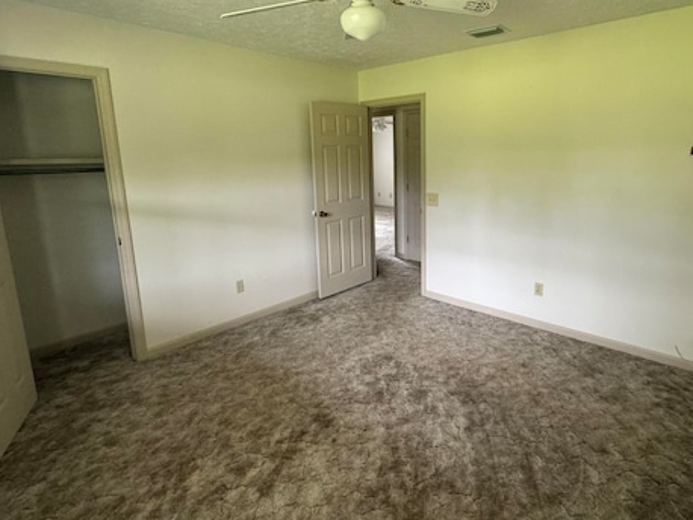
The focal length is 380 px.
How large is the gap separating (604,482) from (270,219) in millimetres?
3073

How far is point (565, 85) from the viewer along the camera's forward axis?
2.56 m

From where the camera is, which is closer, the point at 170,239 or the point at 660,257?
the point at 660,257

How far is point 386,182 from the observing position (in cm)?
939

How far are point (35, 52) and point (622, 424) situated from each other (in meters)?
4.03

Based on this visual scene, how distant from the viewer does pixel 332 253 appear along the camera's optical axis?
4.07 meters

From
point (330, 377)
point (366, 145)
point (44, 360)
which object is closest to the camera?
point (330, 377)

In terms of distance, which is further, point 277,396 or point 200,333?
point 200,333

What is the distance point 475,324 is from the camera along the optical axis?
3333 millimetres

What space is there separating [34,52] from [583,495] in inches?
148

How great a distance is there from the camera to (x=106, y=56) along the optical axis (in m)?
2.57

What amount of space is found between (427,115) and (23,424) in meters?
3.64

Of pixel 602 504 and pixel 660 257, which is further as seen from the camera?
pixel 660 257

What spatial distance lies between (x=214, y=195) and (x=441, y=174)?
2.07 metres

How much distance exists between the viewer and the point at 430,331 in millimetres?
3269

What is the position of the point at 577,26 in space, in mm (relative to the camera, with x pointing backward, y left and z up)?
(-2378, -1679, 1697)

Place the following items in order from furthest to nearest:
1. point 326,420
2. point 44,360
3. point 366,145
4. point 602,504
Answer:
point 366,145 → point 44,360 → point 326,420 → point 602,504

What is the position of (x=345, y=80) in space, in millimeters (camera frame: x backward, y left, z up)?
(-3931, -14, 1965)

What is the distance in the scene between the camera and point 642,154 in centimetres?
232

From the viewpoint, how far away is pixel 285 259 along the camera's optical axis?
3862 mm

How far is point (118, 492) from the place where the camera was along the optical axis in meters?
2.00

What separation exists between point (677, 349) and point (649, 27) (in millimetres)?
2214

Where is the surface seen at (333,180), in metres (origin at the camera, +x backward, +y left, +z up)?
(-3.89, 0.10, 0.85)
